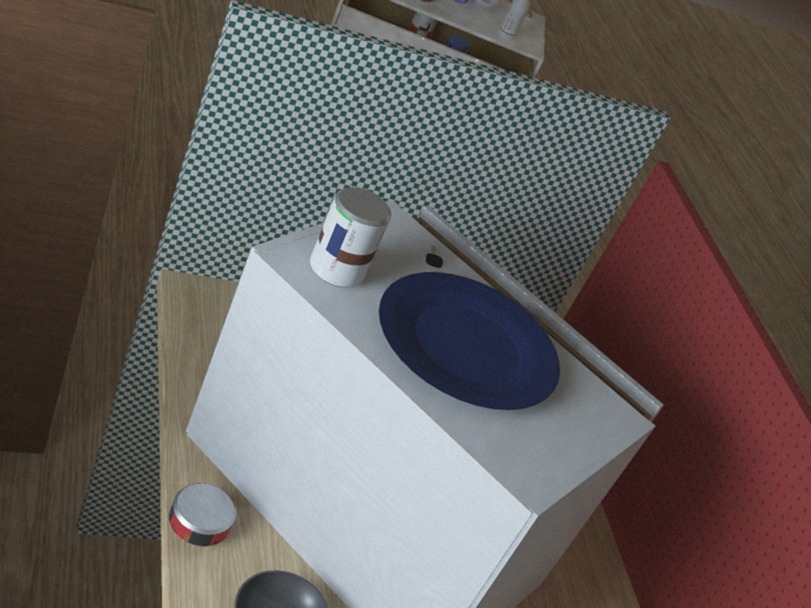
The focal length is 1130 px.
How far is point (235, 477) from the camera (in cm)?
159.3
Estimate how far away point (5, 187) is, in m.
1.957
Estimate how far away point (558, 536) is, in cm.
148.0
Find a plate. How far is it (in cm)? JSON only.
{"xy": [469, 340], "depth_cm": 144.7}
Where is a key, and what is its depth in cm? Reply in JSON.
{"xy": [433, 258], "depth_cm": 155.7}
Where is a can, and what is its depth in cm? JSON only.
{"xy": [202, 514], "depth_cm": 149.7}
